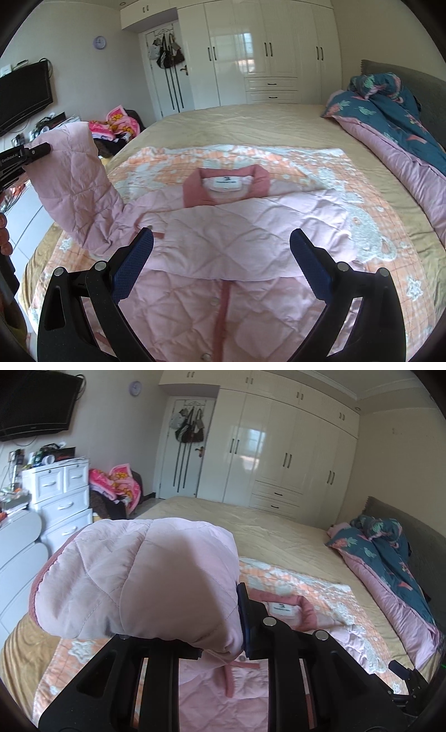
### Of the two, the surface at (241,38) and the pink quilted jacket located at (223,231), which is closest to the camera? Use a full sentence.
The nearer to the camera, of the surface at (241,38) and the pink quilted jacket located at (223,231), is the pink quilted jacket located at (223,231).

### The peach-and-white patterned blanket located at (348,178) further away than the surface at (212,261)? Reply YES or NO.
YES.

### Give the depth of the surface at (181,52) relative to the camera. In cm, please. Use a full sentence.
The depth of the surface at (181,52) is 228.3 cm.

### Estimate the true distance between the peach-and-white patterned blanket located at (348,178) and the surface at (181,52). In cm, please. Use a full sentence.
The distance separating the peach-and-white patterned blanket located at (348,178) and the surface at (181,52) is roughly 312.1 cm.

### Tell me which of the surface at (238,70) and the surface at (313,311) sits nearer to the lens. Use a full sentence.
From the camera's viewpoint, the closer of the surface at (238,70) and the surface at (313,311) is the surface at (313,311).

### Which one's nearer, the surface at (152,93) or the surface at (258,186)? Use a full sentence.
Comparing the surface at (152,93) with the surface at (258,186), the nearer to the camera is the surface at (258,186).

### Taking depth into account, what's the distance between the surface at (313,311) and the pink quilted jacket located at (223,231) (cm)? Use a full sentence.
The real-world distance between the surface at (313,311) and the pink quilted jacket located at (223,231) is approximately 21.5 cm.

